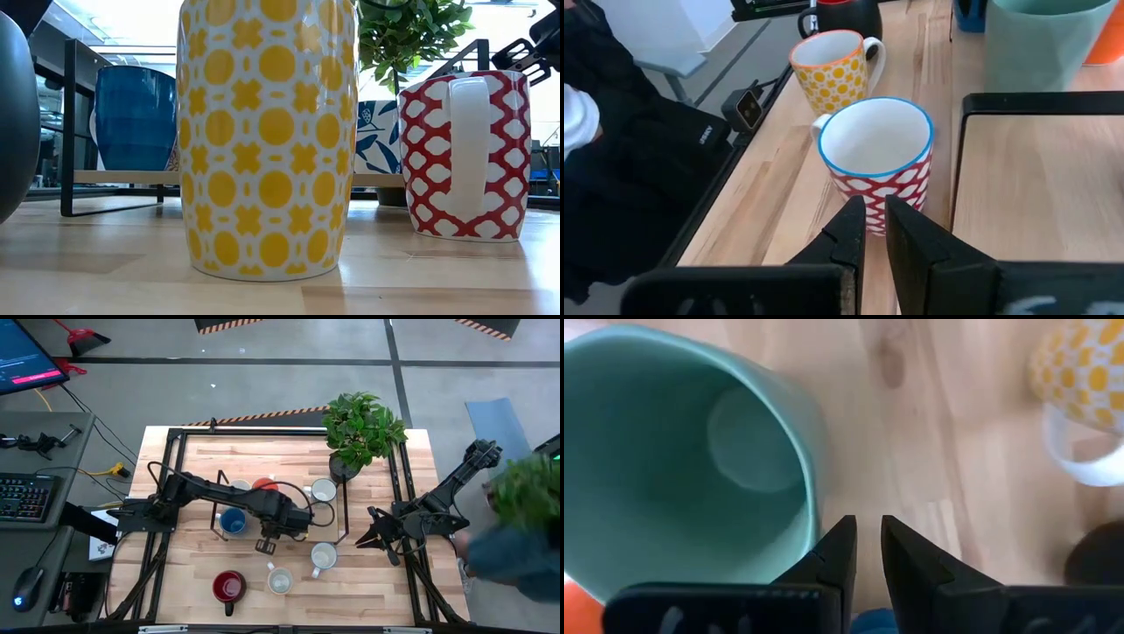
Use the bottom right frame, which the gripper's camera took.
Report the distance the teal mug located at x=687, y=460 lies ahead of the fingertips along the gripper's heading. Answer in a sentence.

Counting only the direction the gripper points, the teal mug located at x=687, y=460 is ahead of the jaw tips by 78 millimeters.

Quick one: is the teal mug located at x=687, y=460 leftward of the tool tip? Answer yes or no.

Yes.

